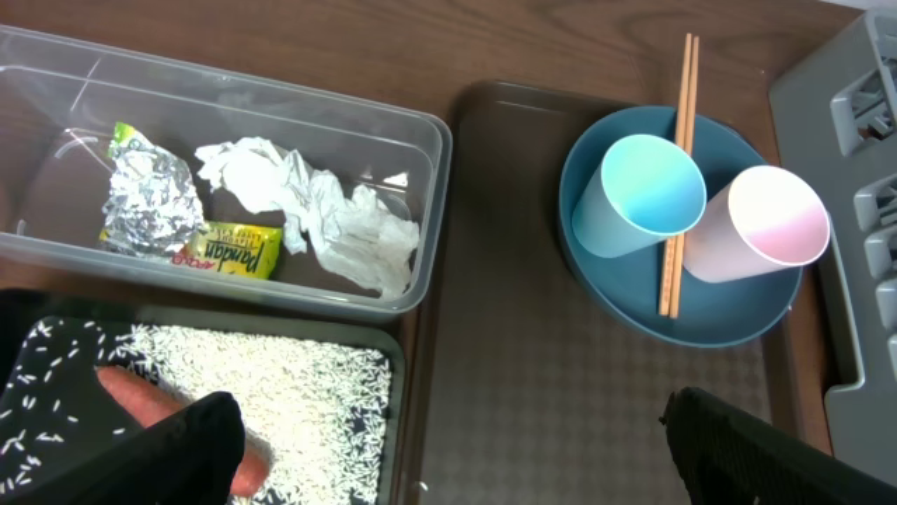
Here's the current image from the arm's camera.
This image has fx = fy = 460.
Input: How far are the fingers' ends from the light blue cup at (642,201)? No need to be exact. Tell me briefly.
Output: approx 31 centimeters
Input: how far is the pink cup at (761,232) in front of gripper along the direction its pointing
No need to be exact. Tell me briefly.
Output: Approximately 26 centimeters.
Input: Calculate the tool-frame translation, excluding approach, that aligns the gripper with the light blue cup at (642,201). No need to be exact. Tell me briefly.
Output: Move the gripper 15 centimeters right and 5 centimeters down.
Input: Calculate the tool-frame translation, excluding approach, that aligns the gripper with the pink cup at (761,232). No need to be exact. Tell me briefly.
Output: Move the gripper 25 centimeters right and 7 centimeters down.
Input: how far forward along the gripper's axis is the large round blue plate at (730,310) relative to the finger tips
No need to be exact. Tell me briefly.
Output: Roughly 23 centimeters ahead of the tips.
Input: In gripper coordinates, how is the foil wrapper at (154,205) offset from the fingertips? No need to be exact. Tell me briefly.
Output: Move 21 centimeters left, 4 centimeters down and 24 centimeters forward.
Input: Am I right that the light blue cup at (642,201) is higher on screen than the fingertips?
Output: Yes.
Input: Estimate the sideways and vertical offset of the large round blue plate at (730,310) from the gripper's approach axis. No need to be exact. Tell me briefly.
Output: It's 22 centimeters right and 13 centimeters down.
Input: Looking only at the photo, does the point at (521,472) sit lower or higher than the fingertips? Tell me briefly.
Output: In the photo, the point at (521,472) appears lower than the fingertips.
